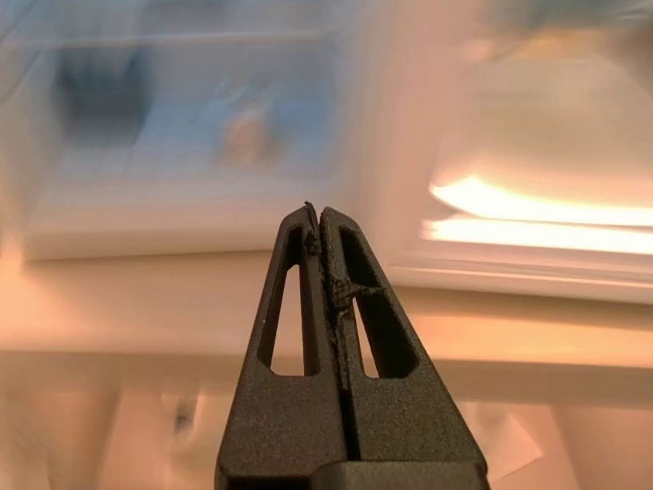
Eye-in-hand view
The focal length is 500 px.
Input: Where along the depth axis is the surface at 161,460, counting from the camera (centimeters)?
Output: 85.4 cm
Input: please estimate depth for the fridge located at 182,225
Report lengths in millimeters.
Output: 493 mm
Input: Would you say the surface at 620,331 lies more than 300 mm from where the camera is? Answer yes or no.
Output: yes
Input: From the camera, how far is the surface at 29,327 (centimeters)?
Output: 45.4 cm
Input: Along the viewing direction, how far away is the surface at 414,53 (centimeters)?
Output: 34.2 cm
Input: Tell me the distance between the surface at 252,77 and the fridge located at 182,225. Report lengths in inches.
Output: 8.6 in
